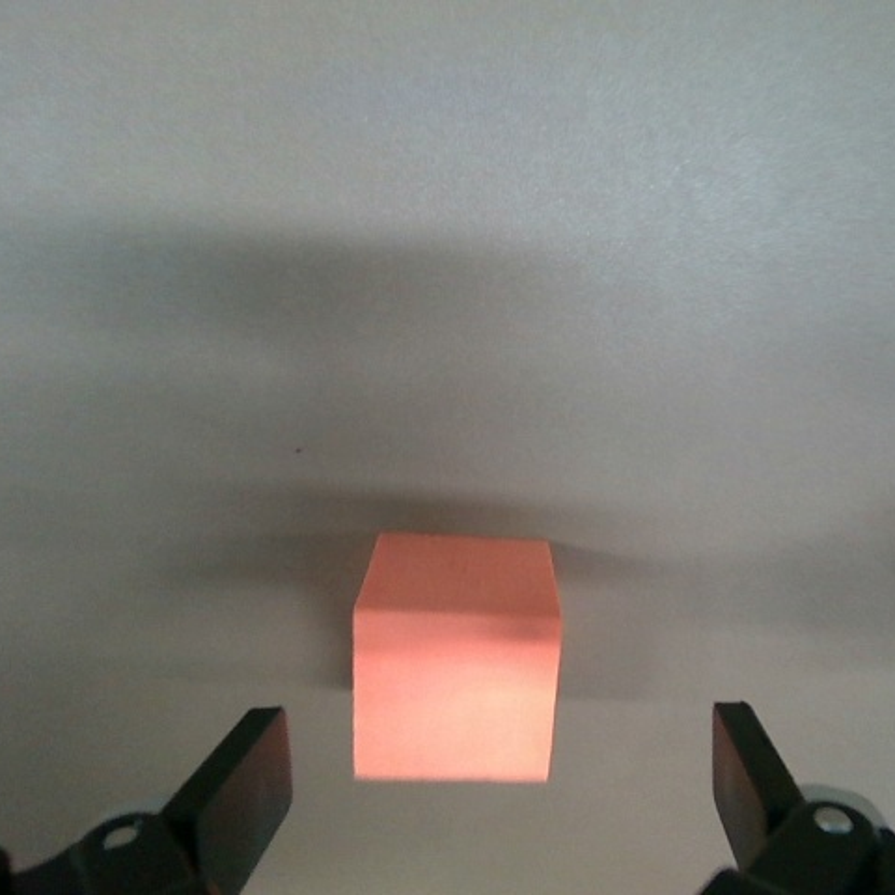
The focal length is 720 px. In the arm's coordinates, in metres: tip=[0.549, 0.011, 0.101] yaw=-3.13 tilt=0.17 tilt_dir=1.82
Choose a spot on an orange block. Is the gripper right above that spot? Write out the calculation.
Orange block: at (457, 638)
Where the gripper would land: (505, 583)
Offset right in the picture ≈ -0.014 m
Offset up in the picture ≈ -0.010 m
Picture right, in the arm's axes = (cos(yaw), sin(yaw)) = (cos(-3.13), sin(-3.13)) = (-1.000, -0.012)
Picture up, in the arm's axes = (-sin(yaw), cos(yaw)) = (0.012, -1.000)
Move = offset right × picture right + offset up × picture up = -0.014 × (-1.000, -0.012) + (-0.010) × (0.012, -1.000) = (0.014, 0.010) m
Goal = tip + move = (0.549, 0.011) + (0.014, 0.010) = (0.563, 0.021) m
Length of the move = √(0.014² + 0.010²) = 0.017 m
Lined up (within 0.02 m)? 0.017 < 0.02, so yes
